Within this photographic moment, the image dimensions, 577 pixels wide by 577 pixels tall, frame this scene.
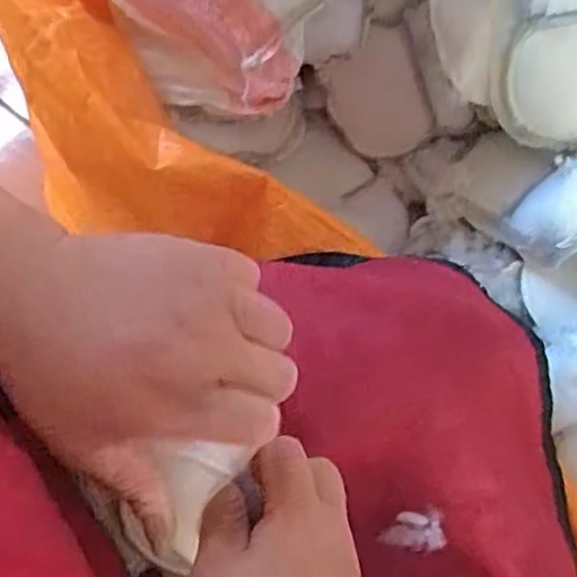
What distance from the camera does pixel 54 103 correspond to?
572mm

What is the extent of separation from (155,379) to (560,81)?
430mm

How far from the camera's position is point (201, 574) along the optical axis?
0.984 feet

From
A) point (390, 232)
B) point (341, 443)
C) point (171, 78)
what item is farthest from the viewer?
point (390, 232)

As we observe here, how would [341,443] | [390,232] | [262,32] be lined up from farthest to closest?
[390,232], [262,32], [341,443]

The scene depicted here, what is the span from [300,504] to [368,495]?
136 millimetres

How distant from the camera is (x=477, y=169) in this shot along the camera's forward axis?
0.643 metres

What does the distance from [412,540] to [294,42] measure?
1.234ft

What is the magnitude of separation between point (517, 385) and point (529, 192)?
210 millimetres

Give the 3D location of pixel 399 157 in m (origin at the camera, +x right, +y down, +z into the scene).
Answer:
(0.115, -0.136, 0.723)

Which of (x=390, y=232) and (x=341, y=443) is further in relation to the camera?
(x=390, y=232)

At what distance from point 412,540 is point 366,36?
449 mm

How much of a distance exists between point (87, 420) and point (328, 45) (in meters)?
0.464

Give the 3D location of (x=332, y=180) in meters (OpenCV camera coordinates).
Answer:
(0.045, -0.110, 0.711)

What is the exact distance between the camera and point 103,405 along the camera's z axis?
275 millimetres

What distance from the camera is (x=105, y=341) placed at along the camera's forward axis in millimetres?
279

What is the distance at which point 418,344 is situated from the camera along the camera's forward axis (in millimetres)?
438

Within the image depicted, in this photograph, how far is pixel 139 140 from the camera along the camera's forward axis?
563 mm

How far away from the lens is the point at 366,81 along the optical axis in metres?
0.690

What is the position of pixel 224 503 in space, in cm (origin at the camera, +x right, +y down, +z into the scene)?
(-2.9, 9.6, 32.2)

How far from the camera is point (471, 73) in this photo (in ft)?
1.868

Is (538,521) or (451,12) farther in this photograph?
(451,12)

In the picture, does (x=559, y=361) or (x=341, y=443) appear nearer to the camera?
(x=341, y=443)
